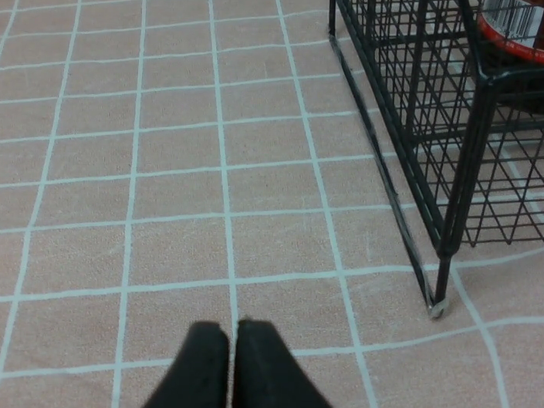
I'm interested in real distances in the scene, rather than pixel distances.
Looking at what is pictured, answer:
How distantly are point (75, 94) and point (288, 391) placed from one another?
36.4cm

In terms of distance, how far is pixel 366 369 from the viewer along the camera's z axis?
27.6cm

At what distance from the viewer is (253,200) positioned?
1.142ft

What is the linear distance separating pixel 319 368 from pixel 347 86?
0.652ft

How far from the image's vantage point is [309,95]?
1.358ft

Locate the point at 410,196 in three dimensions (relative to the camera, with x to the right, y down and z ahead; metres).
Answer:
(0.067, -0.004, 0.346)

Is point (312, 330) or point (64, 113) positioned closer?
point (312, 330)

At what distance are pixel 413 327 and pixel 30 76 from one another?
0.29 meters

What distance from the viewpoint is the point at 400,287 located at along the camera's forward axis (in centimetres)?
30.6

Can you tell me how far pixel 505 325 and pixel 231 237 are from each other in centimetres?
12.3

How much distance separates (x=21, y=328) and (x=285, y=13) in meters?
0.29

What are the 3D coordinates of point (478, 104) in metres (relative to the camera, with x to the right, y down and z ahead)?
(0.063, -0.030, 0.219)

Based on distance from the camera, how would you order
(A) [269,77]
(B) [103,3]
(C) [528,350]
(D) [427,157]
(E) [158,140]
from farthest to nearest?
(B) [103,3] > (A) [269,77] > (E) [158,140] > (D) [427,157] > (C) [528,350]

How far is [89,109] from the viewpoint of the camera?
16.06 inches

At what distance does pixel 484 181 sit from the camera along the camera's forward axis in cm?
34.7

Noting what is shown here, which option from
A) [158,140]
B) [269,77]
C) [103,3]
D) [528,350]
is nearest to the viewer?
[528,350]

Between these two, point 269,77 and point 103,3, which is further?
point 103,3

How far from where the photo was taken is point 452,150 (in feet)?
1.20

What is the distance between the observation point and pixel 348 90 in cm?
41.7

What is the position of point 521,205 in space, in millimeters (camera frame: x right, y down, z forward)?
(110, 1, 319)

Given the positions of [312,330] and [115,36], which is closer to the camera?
[312,330]

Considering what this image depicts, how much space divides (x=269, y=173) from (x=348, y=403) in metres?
0.14

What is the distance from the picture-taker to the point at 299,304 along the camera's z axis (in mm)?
299
